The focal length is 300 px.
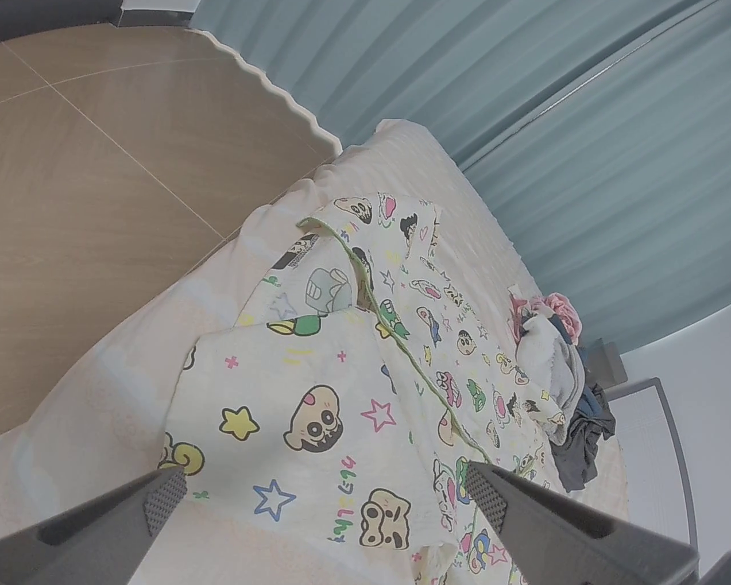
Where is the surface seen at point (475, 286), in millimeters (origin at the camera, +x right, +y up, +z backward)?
(221, 15, -590)

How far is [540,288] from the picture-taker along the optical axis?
1.685 metres

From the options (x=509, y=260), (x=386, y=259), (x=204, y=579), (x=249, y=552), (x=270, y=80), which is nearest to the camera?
(x=204, y=579)

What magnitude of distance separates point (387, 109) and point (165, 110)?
99.3 cm

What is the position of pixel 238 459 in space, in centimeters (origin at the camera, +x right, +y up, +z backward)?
(-6.7, -9.0, -13.5)

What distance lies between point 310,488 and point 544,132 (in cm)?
160.2

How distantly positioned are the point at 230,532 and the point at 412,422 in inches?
6.80

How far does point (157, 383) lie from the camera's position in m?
0.132

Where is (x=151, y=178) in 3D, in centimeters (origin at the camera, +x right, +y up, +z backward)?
(-55.4, 32.1, -64.9)

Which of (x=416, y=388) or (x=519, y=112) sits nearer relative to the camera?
(x=416, y=388)

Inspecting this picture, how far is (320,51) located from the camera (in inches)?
48.87

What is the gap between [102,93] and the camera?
2.065 feet

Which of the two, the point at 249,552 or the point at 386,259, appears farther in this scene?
the point at 386,259

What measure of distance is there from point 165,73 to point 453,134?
127.7 cm

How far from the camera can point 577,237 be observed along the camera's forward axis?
1.442 meters

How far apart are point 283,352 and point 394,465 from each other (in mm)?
117

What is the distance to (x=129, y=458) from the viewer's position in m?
0.103

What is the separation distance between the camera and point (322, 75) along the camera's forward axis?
4.323 ft

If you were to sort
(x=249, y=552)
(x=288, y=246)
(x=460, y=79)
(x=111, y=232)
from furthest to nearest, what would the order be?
(x=460, y=79)
(x=111, y=232)
(x=288, y=246)
(x=249, y=552)

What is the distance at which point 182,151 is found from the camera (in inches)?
30.17

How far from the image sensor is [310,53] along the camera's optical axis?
125.3cm

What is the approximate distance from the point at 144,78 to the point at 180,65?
0.261 m

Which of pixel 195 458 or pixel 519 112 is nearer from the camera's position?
pixel 195 458
